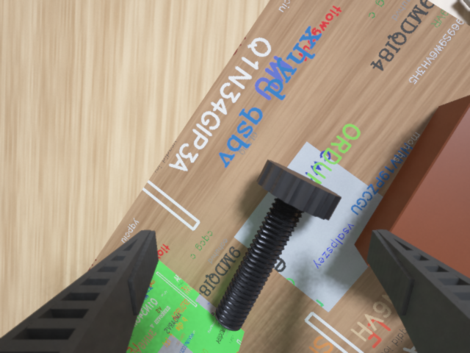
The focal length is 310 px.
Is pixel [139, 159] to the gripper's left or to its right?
left
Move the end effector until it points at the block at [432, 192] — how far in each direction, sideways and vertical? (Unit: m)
0.067 meters to the right / 0.018 meters up
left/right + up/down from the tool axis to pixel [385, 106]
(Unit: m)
0.064 meters to the right / 0.044 meters up
